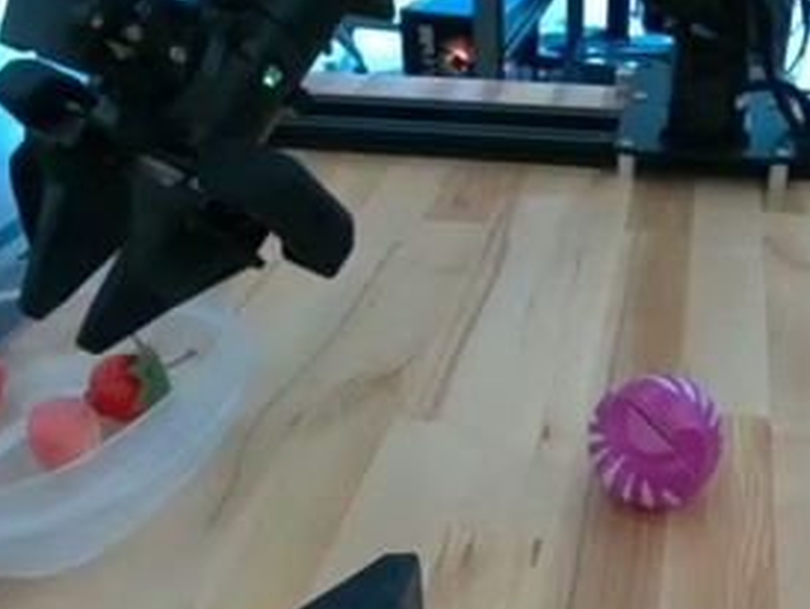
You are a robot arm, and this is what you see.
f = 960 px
If the image centre were the origin and the x-axis pointed right, would the pink striped ball's x value be negative or positive?
=> positive
Between saying the pink striped ball is on the photo's right and saying it is on the photo's left, which is accurate, the second or the first?
=> the first
